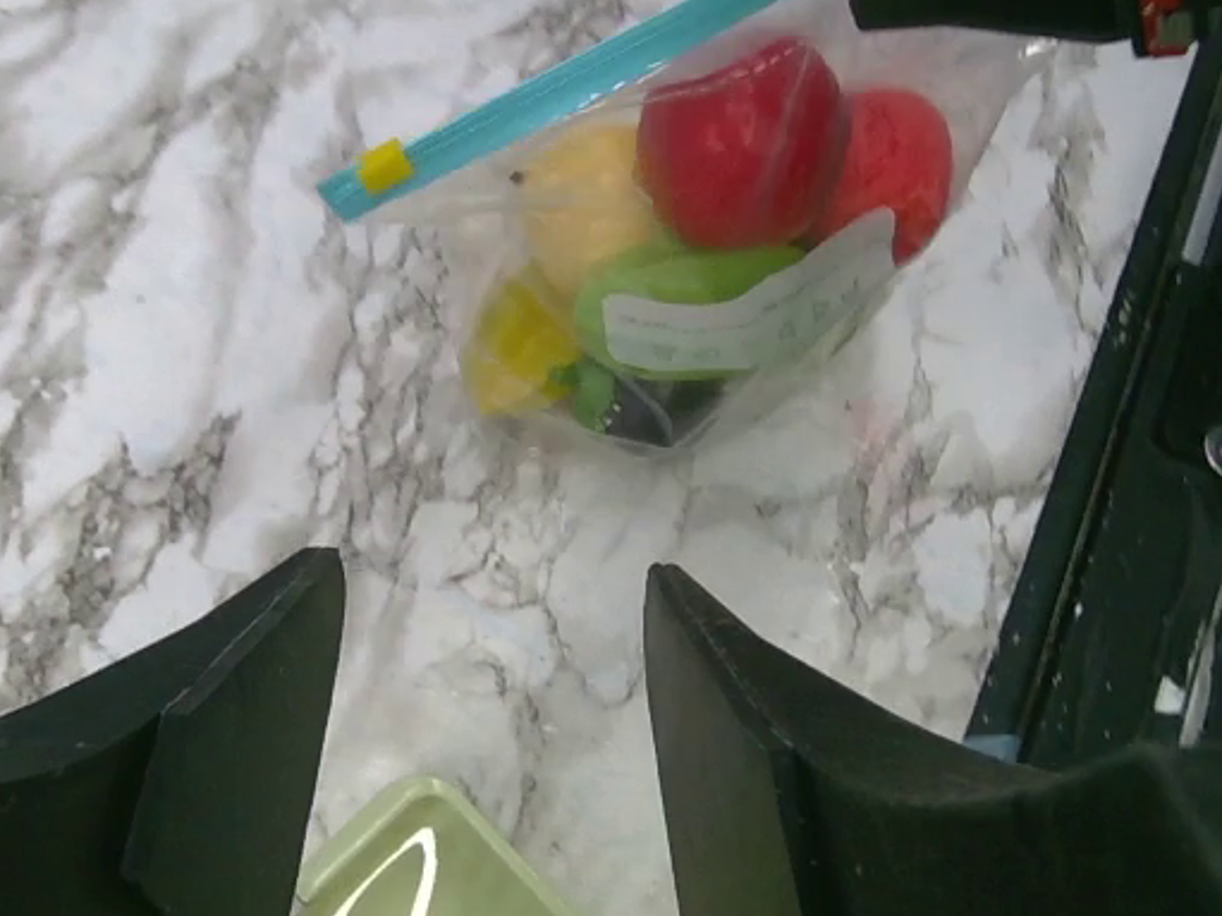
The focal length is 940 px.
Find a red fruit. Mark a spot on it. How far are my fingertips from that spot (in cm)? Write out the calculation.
Where the fingertips would meet: pixel (485, 586), depth ≈ 14.9 cm
Red fruit: pixel (740, 144), depth ≈ 29.6 cm
Forward = object depth − fingertip depth = 29.6 − 14.9 = 14.7 cm
Right of the fingertips ≈ 7.4 cm
Down from the fingertips ≈ -12.1 cm
Straight-line distance = √(forward² + right² + down²) = √(14.7² + 7.4² + (-12.1)²) = 20.4 cm
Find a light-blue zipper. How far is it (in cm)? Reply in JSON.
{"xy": [570, 87], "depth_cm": 24.8}
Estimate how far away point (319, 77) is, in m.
0.514
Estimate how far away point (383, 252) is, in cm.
48.6
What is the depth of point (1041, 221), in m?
0.502
